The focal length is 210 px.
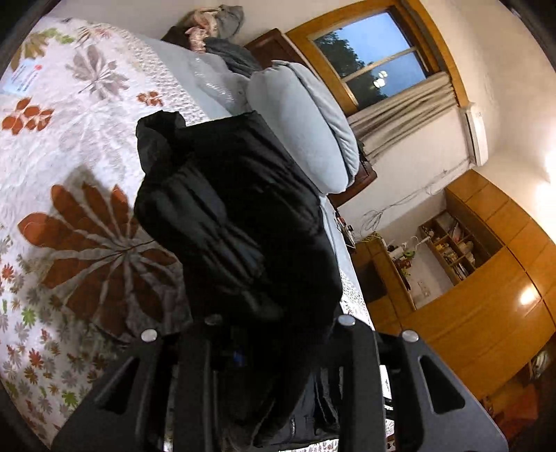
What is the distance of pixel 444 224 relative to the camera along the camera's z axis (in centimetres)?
233.1

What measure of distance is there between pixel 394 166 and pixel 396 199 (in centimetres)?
44.9

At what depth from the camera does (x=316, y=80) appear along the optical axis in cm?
83.6

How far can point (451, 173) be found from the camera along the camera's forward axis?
6.785ft

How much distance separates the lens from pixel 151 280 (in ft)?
0.641

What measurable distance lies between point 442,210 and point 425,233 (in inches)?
19.52

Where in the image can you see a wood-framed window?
(375, 59)

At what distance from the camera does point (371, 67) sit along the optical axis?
4.997 feet

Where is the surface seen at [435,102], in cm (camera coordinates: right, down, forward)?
(160.7, -130.4, 146.6)

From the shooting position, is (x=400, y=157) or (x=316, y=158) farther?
(x=400, y=157)

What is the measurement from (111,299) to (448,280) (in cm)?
299.5

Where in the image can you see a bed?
(70,146)

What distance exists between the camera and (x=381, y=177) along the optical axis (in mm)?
2134

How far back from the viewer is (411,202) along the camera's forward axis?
2.347m

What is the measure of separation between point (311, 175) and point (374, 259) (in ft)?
5.823

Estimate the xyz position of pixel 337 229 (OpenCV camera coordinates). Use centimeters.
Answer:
(45.3, 0.1, 162.8)

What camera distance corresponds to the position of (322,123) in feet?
2.888

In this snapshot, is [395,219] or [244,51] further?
[395,219]

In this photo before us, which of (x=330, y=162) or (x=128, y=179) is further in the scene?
(x=330, y=162)
